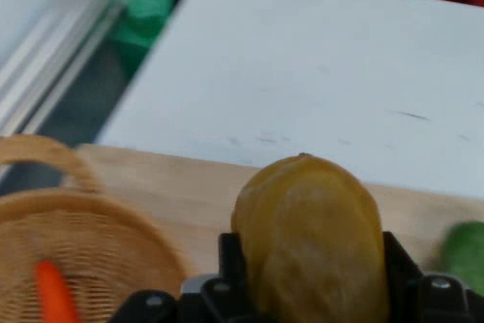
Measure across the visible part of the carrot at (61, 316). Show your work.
Actual size ~ 2.8 cm
Edges: (42, 320), (77, 314)
Apparent size = sqrt((77 - 42)**2 + (320 - 314)**2) = 36 px
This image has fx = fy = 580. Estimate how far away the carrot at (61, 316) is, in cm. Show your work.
Depth = focal length * actual size / apparent size = 580 * 2.8 / 36 = 45.1 cm
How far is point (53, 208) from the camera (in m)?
0.494
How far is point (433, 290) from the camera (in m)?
0.134
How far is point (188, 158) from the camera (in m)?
0.546
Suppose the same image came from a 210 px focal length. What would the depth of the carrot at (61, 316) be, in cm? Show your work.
Depth = focal length * actual size / apparent size = 210 * 2.8 / 36 = 16.3 cm
